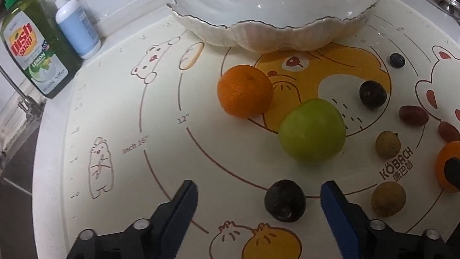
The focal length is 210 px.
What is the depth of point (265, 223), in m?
0.139
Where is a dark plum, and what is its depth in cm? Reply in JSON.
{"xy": [284, 200], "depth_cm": 12.6}
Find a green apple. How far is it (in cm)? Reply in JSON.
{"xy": [312, 130], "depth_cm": 13.0}
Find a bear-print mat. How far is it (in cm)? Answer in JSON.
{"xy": [125, 109], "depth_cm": 21.2}
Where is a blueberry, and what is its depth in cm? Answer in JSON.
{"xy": [397, 60], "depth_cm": 19.9}
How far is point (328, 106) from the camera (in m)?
0.138
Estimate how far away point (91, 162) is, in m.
0.179
